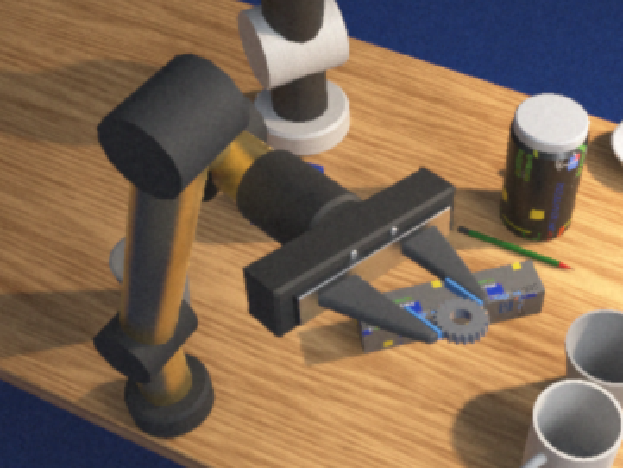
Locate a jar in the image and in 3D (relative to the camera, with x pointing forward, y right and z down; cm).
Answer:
[544, 166], at (91.0, 23.9, -6.9)

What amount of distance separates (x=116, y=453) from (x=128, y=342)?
3.781 ft

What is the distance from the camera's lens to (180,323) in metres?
0.80

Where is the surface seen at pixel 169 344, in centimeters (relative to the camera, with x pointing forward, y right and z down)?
(79.8, -11.8, 9.5)

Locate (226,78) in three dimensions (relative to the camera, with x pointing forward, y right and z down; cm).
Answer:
(55.3, -4.8, -9.1)

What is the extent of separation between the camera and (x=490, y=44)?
2.62 m

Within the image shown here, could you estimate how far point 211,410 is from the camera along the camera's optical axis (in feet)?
2.93

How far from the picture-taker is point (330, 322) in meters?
0.95

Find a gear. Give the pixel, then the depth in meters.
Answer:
(461, 332), 0.521 meters

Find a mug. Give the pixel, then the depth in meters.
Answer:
(575, 432), 0.818 meters

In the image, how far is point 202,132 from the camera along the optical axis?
0.54 meters

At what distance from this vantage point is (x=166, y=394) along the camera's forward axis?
0.85 meters

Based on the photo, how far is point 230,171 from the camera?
641mm

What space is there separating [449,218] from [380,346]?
339 mm

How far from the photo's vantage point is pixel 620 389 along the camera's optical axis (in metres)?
0.78
